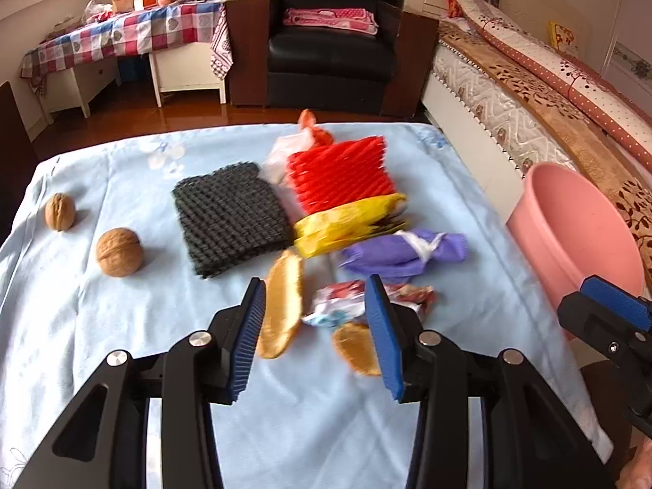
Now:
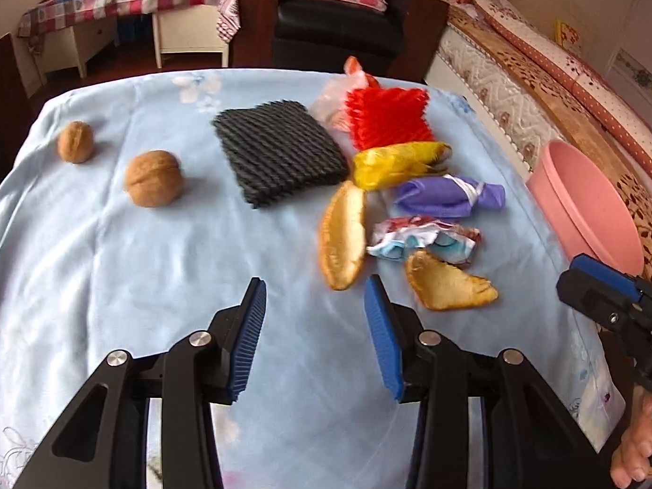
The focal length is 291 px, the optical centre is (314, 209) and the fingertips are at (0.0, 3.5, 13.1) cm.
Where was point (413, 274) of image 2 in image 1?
[342, 344]
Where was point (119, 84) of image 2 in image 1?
[95, 153]
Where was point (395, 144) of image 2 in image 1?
[341, 205]
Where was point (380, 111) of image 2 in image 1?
[325, 172]
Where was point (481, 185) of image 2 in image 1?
[438, 237]
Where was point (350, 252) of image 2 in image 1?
[286, 320]
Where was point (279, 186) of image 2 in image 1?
[221, 259]
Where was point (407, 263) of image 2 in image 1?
[334, 335]
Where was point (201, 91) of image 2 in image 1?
[167, 157]
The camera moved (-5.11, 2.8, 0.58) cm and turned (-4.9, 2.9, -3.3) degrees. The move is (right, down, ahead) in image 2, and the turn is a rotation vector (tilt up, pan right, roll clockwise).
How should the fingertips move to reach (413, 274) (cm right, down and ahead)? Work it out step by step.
In image 1: (342, 344)
Lens distortion: small
With the camera's turn undone = (342, 344) rotated by (4.9, -2.9, 3.3) degrees = (320, 315)
Parallax in x = 320 − 413 = -93 px
Pixels from centre = 320 − 314 = 6 px
Depth = (focal length × move right − pixels from centre × move ahead) / parallax = (291 × (-5.11) − 6 × 0.58) / (-93) = (-1487.01 − 3.48) / (-93) = -1490.49 / (-93) = 16.0 cm
Right of the camera ≈ 5.8 cm
Down from the camera ≈ 3.8 cm
Offset = (right, down, depth) − fingertips = (5.8, 3.8, 16.0) − (0.0, 3.5, 13.1) = (5.8, 0.3, 2.9) cm
Would closing now pinch that exact spot? no
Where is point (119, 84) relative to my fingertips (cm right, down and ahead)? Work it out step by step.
In image 1: (95, 153)
Lens distortion: too large to triangulate
Estimated depth ≈ 22.1 cm
Right of the camera ≈ -19.5 cm
Down from the camera ≈ -12.5 cm
Offset = (right, down, depth) − fingertips = (-19.5, -12.5, 22.1) − (0.0, 3.5, 13.1) = (-19.5, -16.0, 9.0) cm
Would closing now pinch that exact spot? no
